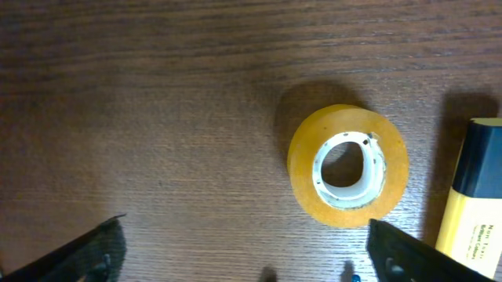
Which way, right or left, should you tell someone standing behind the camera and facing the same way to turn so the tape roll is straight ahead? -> right
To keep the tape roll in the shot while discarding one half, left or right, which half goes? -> left
